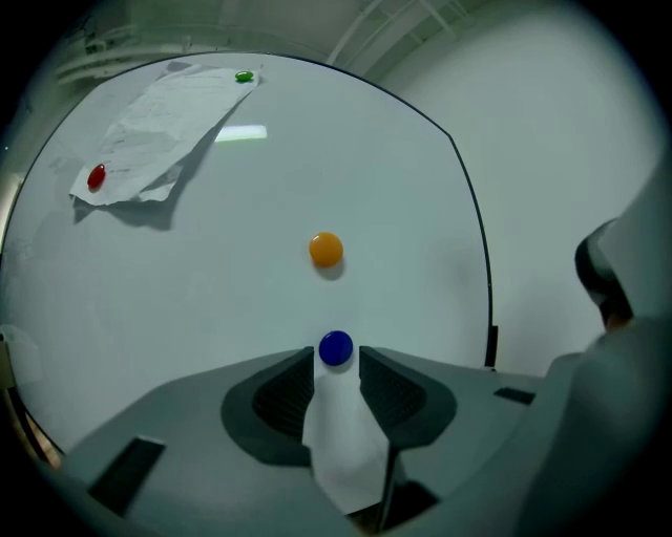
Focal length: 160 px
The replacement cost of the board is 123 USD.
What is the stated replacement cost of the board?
123 USD

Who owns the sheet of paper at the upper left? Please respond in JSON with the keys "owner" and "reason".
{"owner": null, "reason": "The owner of the paper cannot be determined from the photograph."}

Of the orange magnet at pixel (327, 248) and the spot at (425, 252), which is a longer way from the camera? Tell me briefly.
Probably the spot at (425, 252).

camera to the spot at (372, 345) distance pls
(Unit: centimeters) Answer in a sentence.
The camera is 13.9 cm from the spot at (372, 345).

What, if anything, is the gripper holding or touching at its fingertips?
A round blue magnet, apparently

I'm trying to figure out if the whiteboard at pixel (398, 178) or the blue magnet at pixel (336, 349) is closer to the camera. Which? Tell me briefly.
Should be the blue magnet.

Camera distance of the spot at (303, 242) (centimeters)? Tell me briefly.
Looks like 13.1 cm.

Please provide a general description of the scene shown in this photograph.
The photograph shows a large white board with a dark edge, viewed through a wide-angle lens. Several round, coloured magnets are on the board, and some of them secure paper at the upper left. The two fingers of a gripper extend from the bottom of the view towards the board.

